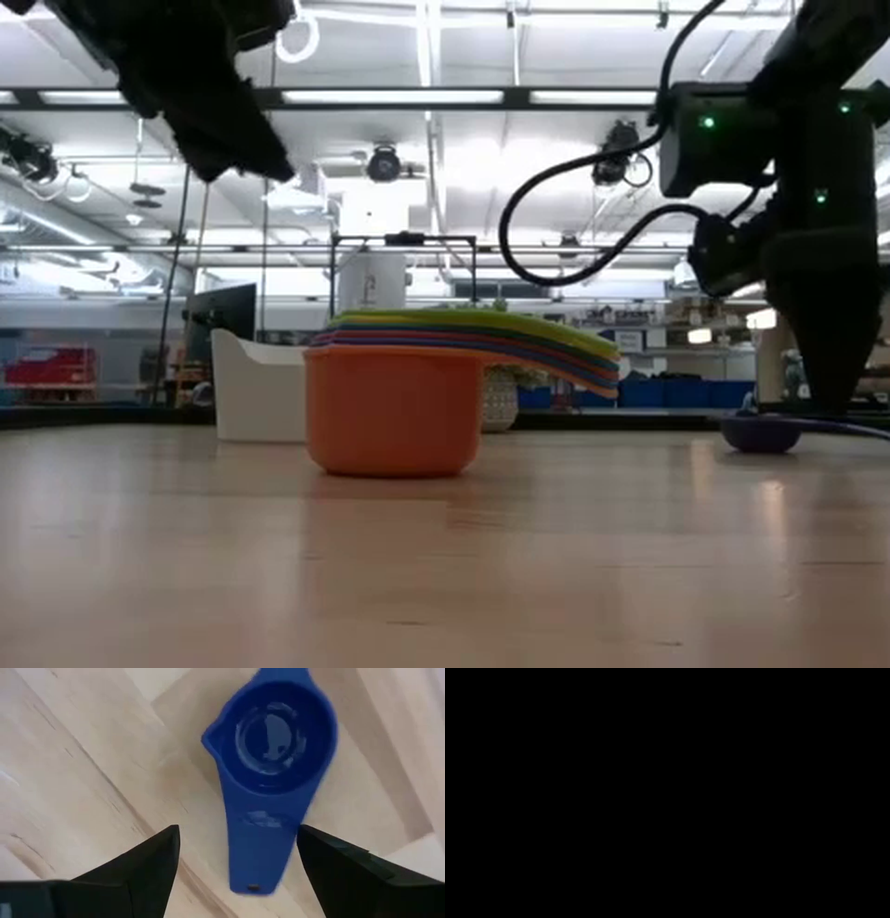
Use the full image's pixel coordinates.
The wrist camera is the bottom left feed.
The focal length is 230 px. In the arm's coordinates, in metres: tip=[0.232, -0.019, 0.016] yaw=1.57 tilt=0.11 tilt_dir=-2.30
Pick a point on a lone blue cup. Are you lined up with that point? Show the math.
Lone blue cup: pixel (276, 762)
Where the gripper would land: (242, 824)
Error right in the image ≈ 0.017 m
Error up in the image ≈ 0.032 m
Image right, in the arm's axes = (cos(yaw), sin(yaw)) = (cos(1.57), sin(1.57)) = (0.001, 1.000)
Image up, in the arm's axes = (-sin(yaw), cos(yaw)) = (-1.000, 0.001)
Move = error right · image right + error up · image up = 0.017 · (0.001, 1.000) + 0.032 · (-1.000, 0.001) = (-0.032, 0.017) m
New position = tip + move = (0.232, -0.019) + (-0.032, 0.017) = (0.200, -0.002) m
Distance to move = √((-0.032)² + 0.017²) = 0.036 m
Lined up (within 0.02 m)? 0.036 ≥ 0.02, so no
